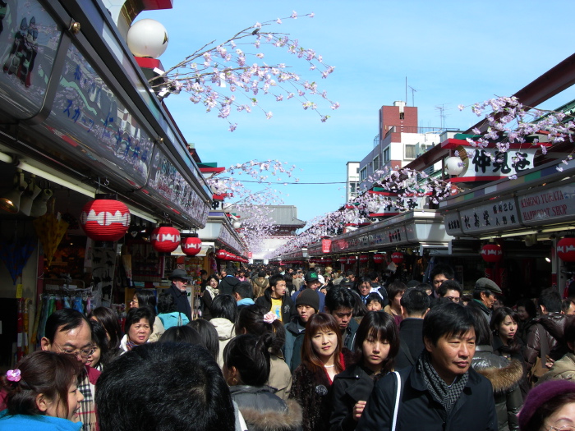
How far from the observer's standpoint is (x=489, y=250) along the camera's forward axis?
518 inches

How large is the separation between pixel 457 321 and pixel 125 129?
4.07 metres

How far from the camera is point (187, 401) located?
5.63ft

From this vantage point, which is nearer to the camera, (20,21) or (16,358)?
(20,21)

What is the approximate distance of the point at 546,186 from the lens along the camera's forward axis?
10.1 meters

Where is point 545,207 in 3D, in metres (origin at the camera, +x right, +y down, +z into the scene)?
(4.91, -0.16, 10.31)

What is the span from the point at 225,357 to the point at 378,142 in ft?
183

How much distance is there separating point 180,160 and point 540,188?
678 centimetres

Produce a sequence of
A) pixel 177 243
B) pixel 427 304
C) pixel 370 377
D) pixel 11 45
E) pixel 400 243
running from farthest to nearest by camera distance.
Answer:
pixel 400 243
pixel 177 243
pixel 427 304
pixel 370 377
pixel 11 45

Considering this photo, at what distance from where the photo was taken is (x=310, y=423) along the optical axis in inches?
161

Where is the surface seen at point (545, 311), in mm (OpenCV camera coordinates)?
(3457, 1290, 7285)

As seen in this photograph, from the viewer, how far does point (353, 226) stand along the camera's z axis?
114 ft

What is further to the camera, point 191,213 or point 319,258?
point 319,258

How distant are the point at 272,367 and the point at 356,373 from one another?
0.75 metres

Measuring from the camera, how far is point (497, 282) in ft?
44.5

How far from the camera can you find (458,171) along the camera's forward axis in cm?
1511

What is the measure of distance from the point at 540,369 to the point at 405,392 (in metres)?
3.47

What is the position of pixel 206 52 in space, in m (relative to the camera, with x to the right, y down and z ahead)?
(-1.18, -2.36, 7.89)

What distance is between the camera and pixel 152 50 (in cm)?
754

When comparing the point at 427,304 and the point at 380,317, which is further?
the point at 427,304

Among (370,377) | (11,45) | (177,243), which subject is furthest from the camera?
(177,243)

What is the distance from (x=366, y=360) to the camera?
13.5ft

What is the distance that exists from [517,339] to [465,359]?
3411mm
